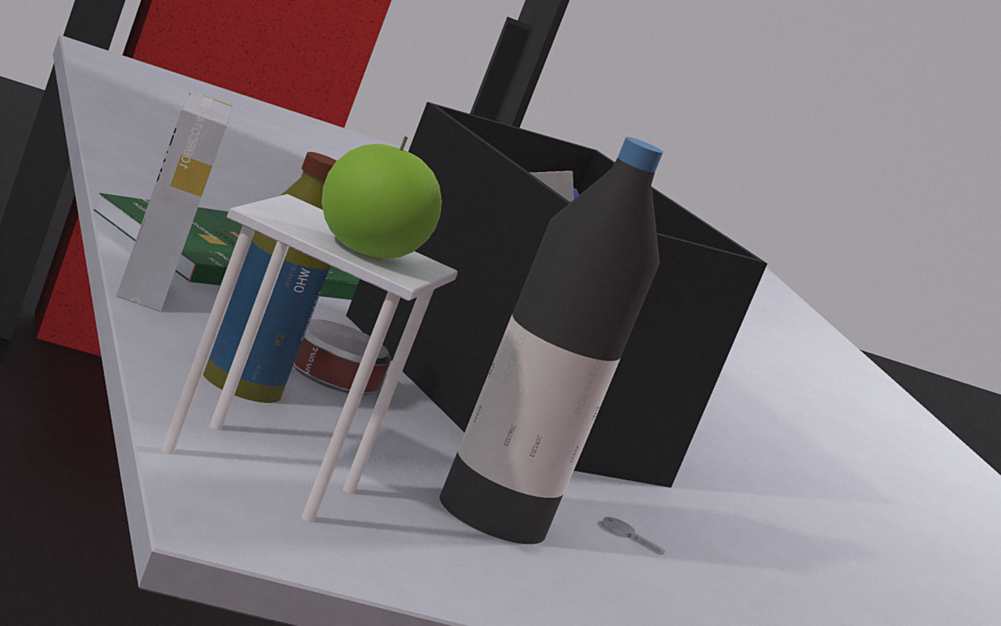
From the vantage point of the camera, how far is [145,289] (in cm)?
176.6

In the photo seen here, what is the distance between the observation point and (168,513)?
4.498 feet

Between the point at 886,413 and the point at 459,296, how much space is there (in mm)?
817

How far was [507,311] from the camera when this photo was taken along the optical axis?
1.755m

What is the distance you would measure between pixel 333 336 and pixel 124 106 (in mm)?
807

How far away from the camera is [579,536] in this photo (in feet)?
5.367

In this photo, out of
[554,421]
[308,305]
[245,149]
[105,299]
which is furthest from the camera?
[245,149]

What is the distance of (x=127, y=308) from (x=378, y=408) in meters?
0.331

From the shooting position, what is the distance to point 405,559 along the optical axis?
1451mm

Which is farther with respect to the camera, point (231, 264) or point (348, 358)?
point (348, 358)

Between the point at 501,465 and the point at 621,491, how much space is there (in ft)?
0.859

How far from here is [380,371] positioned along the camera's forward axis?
69.47 inches

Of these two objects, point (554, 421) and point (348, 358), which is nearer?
point (554, 421)

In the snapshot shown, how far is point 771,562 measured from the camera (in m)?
1.758

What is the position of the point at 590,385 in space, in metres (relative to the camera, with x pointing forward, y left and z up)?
(1.540, -0.066, -0.054)

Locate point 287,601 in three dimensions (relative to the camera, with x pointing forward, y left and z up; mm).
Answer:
(1344, 138, -186)

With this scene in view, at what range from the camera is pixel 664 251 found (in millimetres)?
1741
